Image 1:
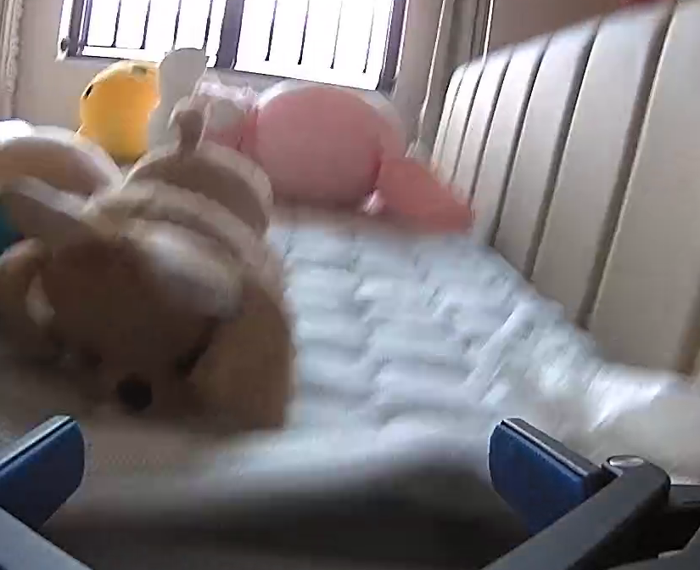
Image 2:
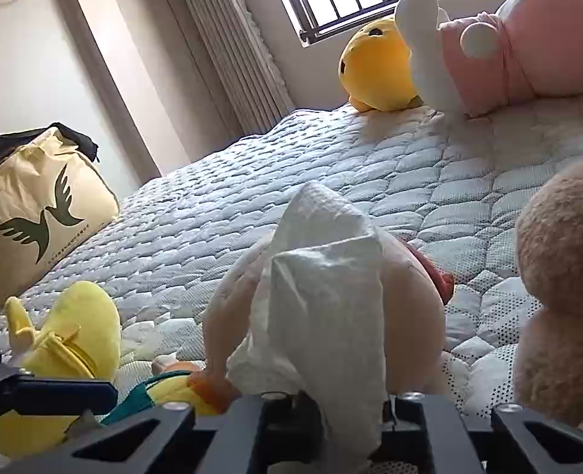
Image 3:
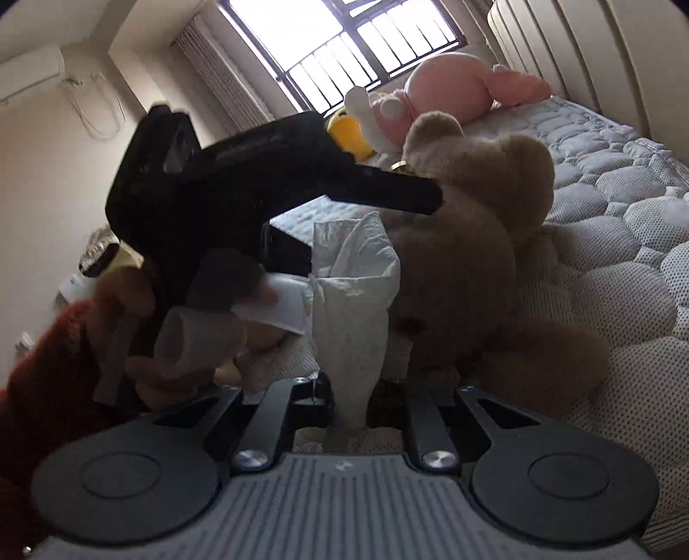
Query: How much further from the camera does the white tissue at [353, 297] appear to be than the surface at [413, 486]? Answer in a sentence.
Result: The white tissue at [353, 297] is 5.0 cm farther back.
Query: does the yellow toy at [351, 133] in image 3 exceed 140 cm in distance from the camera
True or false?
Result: false
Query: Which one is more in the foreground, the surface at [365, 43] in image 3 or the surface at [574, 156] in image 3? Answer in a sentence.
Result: It looks like the surface at [574, 156] in image 3 is nearer.
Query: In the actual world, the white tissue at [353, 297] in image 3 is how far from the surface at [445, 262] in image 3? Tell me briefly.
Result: About 6.7 cm, straight-line.
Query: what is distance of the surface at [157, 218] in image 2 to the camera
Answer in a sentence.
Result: That's 103.4 cm.
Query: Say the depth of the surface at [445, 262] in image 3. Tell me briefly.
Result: 14.6 cm.
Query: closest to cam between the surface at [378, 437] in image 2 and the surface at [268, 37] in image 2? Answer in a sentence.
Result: That's the surface at [378, 437] in image 2.
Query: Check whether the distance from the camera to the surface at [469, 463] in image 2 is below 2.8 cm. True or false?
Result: false
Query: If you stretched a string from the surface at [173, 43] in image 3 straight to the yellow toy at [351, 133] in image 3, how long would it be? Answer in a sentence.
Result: That's roughly 252.5 cm.
